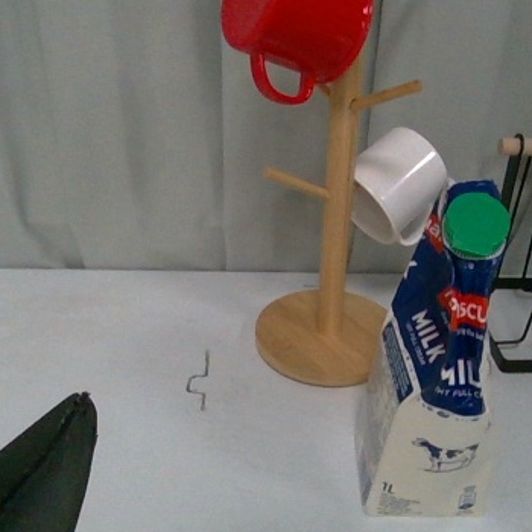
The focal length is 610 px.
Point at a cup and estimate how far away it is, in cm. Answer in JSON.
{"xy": [298, 8], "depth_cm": 34.2}
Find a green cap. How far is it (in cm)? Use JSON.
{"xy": [478, 218], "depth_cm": 28.9}
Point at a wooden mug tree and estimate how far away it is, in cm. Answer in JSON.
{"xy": [315, 335], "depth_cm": 51.7}
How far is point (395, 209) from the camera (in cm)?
45.6
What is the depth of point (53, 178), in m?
0.553
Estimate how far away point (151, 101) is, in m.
0.505
